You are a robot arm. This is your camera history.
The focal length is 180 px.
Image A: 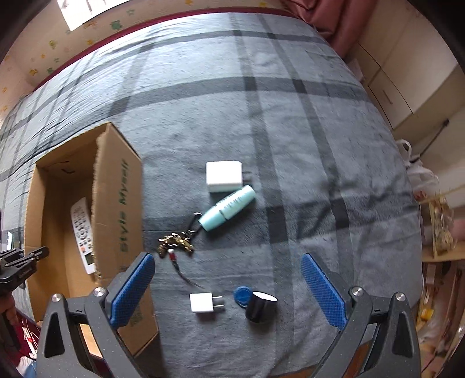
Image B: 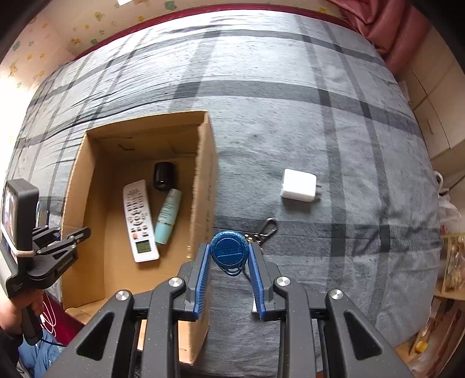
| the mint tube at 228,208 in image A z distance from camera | 10 inches. |
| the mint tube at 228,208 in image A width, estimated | 1 inch. |
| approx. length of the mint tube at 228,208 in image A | 3 inches. |
